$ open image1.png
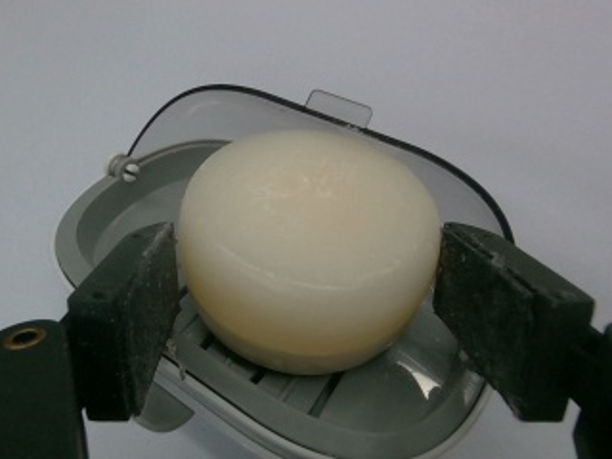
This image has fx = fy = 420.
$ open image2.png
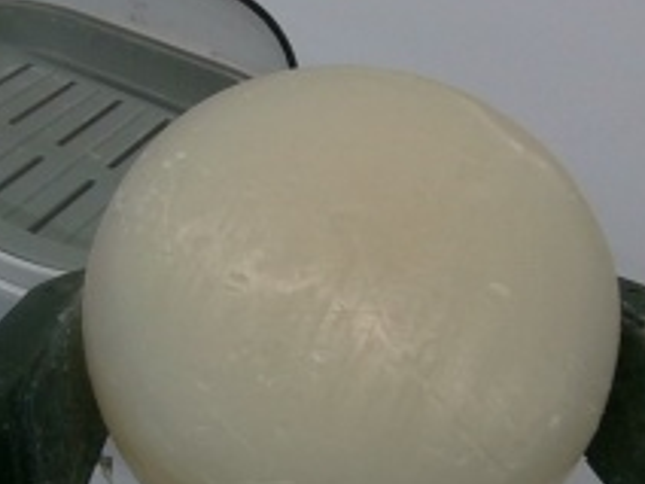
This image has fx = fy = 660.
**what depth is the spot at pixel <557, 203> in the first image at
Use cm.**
16.7 centimetres

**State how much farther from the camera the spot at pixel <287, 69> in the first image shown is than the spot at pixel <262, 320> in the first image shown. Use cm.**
13.3 centimetres

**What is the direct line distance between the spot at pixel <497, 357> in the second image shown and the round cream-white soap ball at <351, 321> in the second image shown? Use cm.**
1.6 centimetres

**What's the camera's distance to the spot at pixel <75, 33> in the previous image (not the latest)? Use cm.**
26.1 centimetres

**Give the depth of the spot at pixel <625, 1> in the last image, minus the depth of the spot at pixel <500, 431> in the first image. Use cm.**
11.1 centimetres

